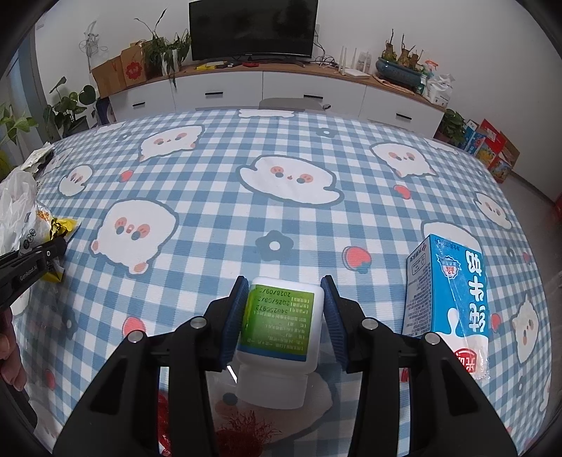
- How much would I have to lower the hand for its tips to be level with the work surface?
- 2.5cm.
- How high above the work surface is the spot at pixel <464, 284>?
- 4.2cm.
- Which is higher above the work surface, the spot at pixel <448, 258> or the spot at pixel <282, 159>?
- The spot at pixel <448, 258>.
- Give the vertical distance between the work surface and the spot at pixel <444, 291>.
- 4.1cm.
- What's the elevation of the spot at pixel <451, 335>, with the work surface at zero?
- 4.1cm.
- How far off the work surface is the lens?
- 15.2cm.
